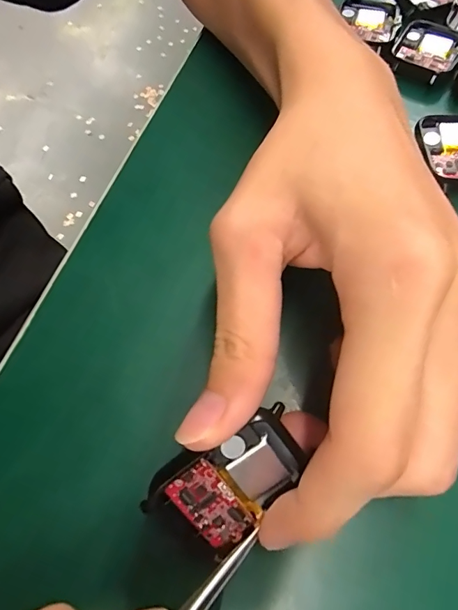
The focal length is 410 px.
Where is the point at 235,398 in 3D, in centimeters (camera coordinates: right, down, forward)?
(0.2, 2.5, 11.6)

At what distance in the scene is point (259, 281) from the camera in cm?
12.3

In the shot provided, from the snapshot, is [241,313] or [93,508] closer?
[241,313]

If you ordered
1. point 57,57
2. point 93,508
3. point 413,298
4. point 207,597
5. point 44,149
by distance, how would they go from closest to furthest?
point 413,298 < point 207,597 < point 93,508 < point 44,149 < point 57,57

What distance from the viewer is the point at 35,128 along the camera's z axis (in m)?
1.22

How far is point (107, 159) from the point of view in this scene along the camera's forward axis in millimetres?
1178

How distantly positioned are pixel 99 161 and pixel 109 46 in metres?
0.48

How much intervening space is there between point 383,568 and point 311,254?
10.0cm

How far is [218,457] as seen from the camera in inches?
4.91

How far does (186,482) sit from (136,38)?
1688mm

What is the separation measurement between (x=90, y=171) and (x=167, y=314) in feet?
3.69

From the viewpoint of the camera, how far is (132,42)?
1.43m

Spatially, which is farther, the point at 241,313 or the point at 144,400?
the point at 144,400

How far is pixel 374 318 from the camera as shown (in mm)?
97

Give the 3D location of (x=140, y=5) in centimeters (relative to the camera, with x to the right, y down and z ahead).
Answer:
(-33.6, -113.8, 148.0)

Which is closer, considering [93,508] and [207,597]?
[207,597]

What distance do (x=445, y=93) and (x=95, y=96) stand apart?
1350 millimetres

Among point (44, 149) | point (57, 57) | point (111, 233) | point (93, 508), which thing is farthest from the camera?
point (57, 57)

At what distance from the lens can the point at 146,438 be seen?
0.16 m

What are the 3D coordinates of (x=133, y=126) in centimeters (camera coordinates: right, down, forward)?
(-28.5, -53.9, 120.6)

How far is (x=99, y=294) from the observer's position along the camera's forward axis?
0.18 metres

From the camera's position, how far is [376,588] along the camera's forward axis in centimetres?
13.1

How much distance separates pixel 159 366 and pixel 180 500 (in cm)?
5.0
